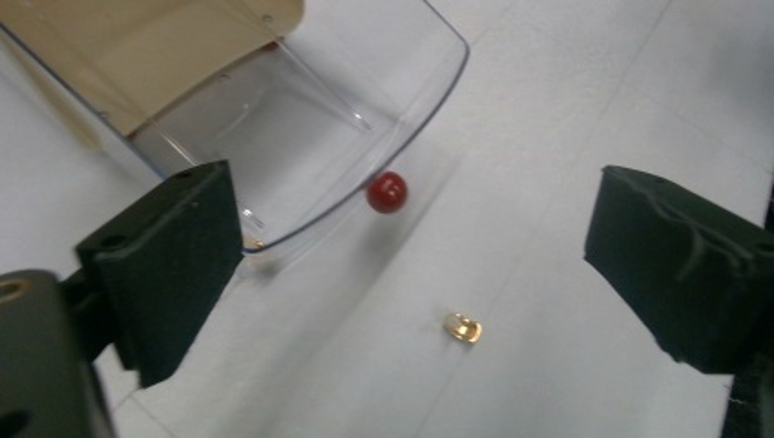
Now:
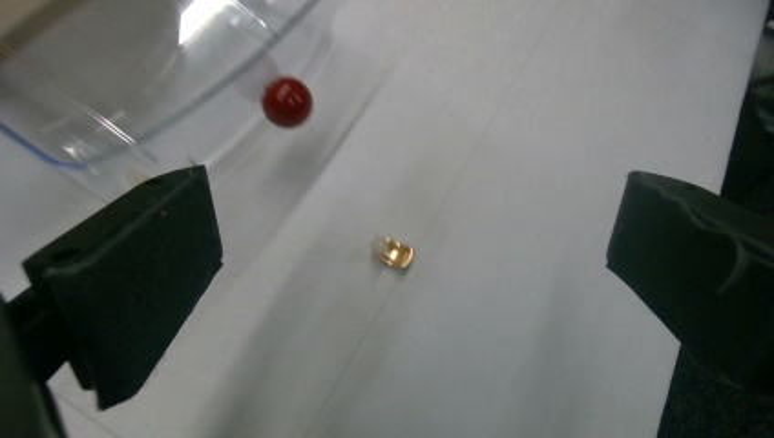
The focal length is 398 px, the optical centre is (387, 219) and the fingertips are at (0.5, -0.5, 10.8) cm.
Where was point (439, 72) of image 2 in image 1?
[500, 165]
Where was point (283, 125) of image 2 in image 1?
[382, 210]
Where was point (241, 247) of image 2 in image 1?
[330, 312]
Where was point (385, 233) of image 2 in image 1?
[455, 309]
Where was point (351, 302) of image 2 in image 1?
[424, 370]
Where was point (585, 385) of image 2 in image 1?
out of view
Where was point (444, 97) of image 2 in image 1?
[505, 188]
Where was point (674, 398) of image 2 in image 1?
out of view
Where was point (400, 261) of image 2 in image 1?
[468, 336]
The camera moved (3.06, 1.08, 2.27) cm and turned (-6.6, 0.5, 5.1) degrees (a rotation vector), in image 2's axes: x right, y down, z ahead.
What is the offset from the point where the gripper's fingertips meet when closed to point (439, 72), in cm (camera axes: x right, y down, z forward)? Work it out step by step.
Match in image 1: (500, 165)
Lens distortion: small
With the camera's turn undone = (500, 165) rotated by (6.6, -0.5, -5.1) degrees = (492, 108)
Shift in x = 492 − 439 = 53 px
Pixels from centre = 492 − 387 = 105 px
Depth = (focal length × move right − pixels from centre × move ahead) ÷ shift = (398 × 3.06 − 105 × 2.27) ÷ 53 = (1217.88 − 238.35) ÷ 53 = 979.53 ÷ 53 = 18.5 cm
Right of the camera = (x − centre x) × depth ÷ focal length = (439 − 387) × 18.5 ÷ 398 = 2.4 cm
Down from the camera = (y − centre y) × depth ÷ focal length = (72 − 219) × 18.5 ÷ 398 = -6.8 cm
Offset = (right, down, depth) − fingertips = (2.4, -6.8, 18.5) − (0.5, -0.5, 10.8) = (1.9, -6.3, 7.7) cm
If I closed now, would that point be between the fingertips? no
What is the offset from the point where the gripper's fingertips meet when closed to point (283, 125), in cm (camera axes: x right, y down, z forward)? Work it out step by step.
Match in image 1: (382, 210)
Lens distortion: small
With the camera's turn undone = (382, 210) rotated by (6.6, -0.5, -5.1) degrees = (376, 165)
Shift in x = 376 − 283 = 93 px
Pixels from centre = 376 − 387 = -11 px
Depth = (focal length × move right − pixels from centre × move ahead) ÷ shift = (398 × 3.06 − (-11) × 2.27) ÷ 93 = (1217.88 − (-24.97)) ÷ 93 = 1242.85 ÷ 93 = 13.4 cm
Right of the camera = (x − centre x) × depth ÷ focal length = (283 − 387) × 13.4 ÷ 398 = -3.5 cm
Down from the camera = (y − centre y) × depth ÷ focal length = (125 − 219) × 13.4 ÷ 398 = -3.2 cm
Offset = (right, down, depth) − fingertips = (-3.5, -3.2, 13.4) − (0.5, -0.5, 10.8) = (-4.0, -2.7, 2.6) cm
If I closed now, would that point be between the fingertips? no
